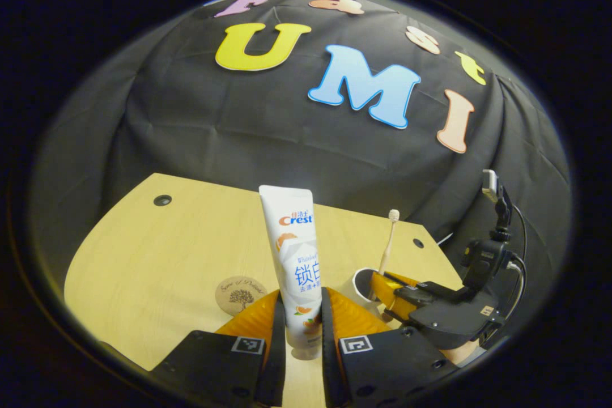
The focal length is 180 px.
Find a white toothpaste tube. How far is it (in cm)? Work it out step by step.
Pixel: (286, 202)
Opposite edges: (276, 274), (318, 266)
Apparent size = sqrt((318 - 276)**2 + (274 - 266)**2) = 43 px
Actual size ~ 2.7 cm
Depth = focal length * actual size / apparent size = 180 * 2.7 / 43 = 11.3 cm
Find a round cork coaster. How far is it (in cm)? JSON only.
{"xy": [238, 292], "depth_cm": 29.6}
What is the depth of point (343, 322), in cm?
8.7
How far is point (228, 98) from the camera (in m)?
0.514
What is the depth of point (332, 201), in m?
0.727
